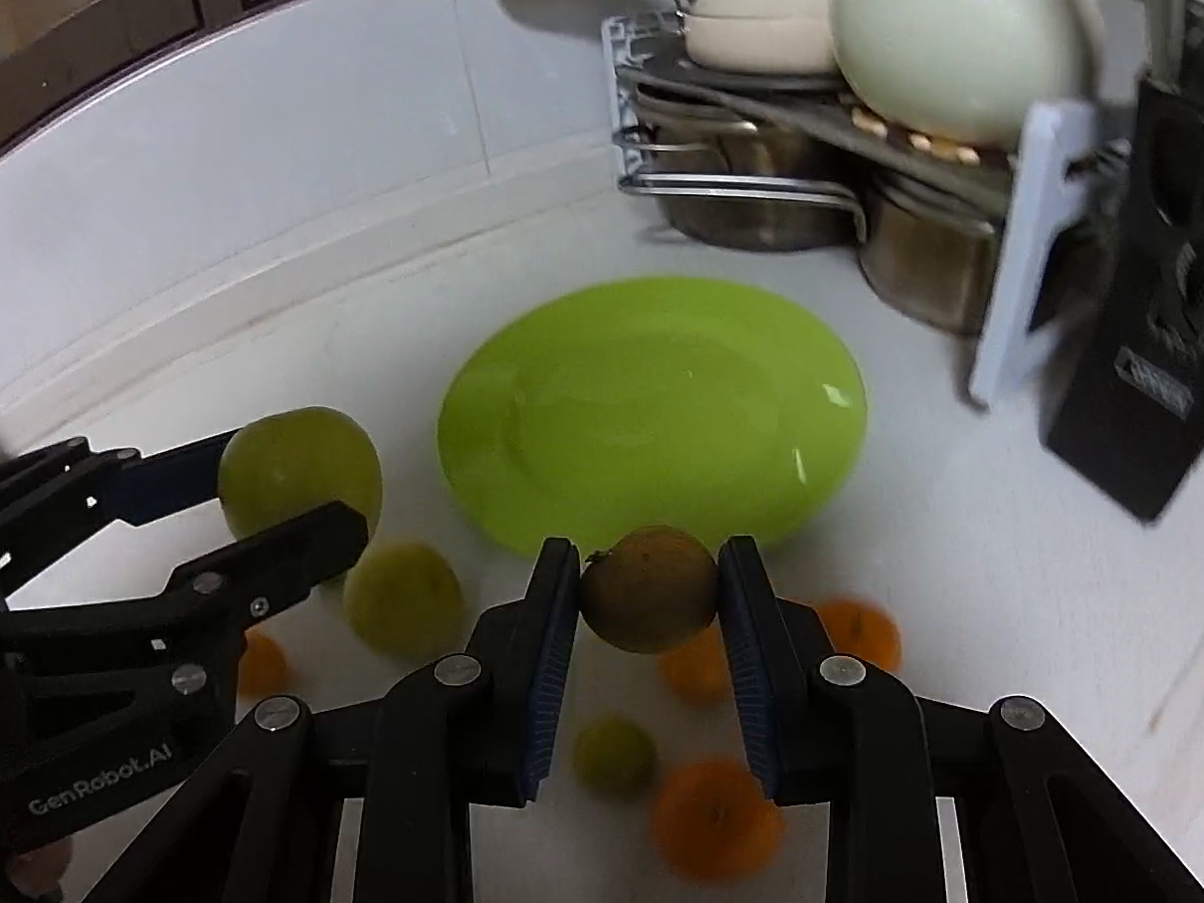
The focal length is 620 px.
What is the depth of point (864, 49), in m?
0.263
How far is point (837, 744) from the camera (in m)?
0.064
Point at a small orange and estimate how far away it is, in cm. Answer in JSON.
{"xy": [713, 825], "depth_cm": 14.7}
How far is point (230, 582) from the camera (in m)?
0.103
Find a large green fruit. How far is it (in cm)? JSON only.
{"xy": [293, 461], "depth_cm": 14.3}
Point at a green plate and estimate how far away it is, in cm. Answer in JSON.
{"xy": [702, 407], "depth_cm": 32.7}
